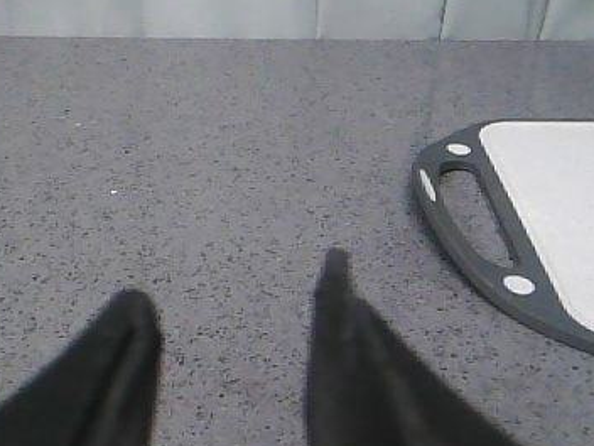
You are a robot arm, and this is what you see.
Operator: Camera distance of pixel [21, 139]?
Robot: About 57.4 cm
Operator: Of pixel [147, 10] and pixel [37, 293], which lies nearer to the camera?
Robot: Pixel [37, 293]
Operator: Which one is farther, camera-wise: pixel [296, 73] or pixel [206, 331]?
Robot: Pixel [296, 73]
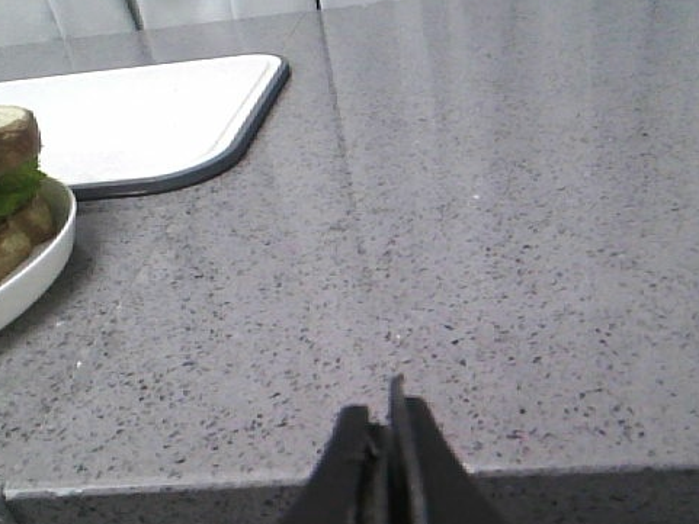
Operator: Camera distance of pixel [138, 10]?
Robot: About 77.4 cm
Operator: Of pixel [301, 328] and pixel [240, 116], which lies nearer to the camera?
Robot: Pixel [301, 328]
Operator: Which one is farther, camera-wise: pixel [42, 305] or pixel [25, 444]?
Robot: Pixel [42, 305]
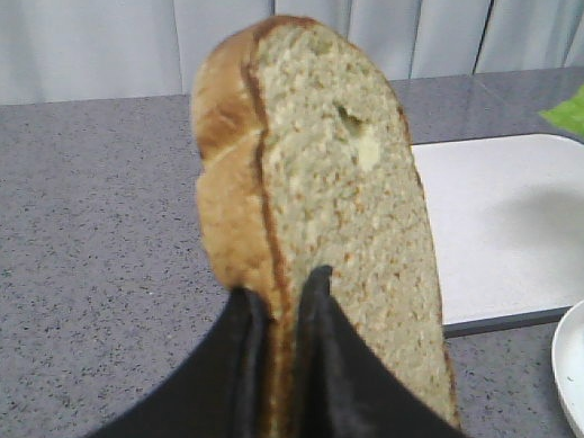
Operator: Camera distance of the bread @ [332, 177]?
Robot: About 13.6 cm
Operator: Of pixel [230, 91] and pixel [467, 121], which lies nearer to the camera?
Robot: Pixel [230, 91]
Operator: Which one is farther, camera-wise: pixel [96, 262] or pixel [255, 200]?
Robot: Pixel [96, 262]
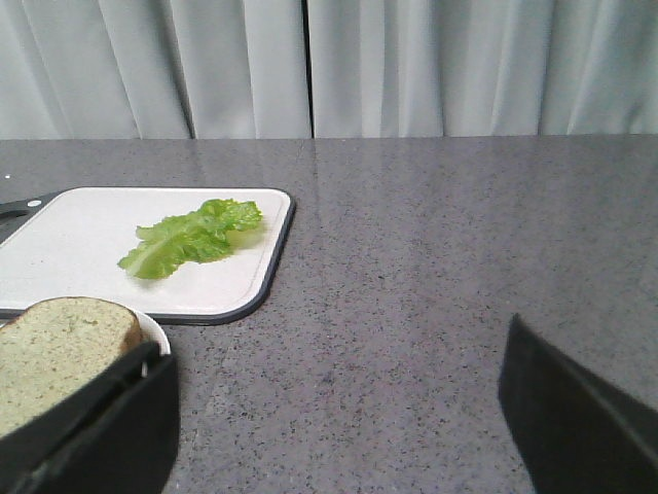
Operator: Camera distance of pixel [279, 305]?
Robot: About 45.6 cm
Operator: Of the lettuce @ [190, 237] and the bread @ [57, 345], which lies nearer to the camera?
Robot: The bread
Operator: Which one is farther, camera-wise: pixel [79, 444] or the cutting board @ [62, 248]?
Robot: The cutting board @ [62, 248]
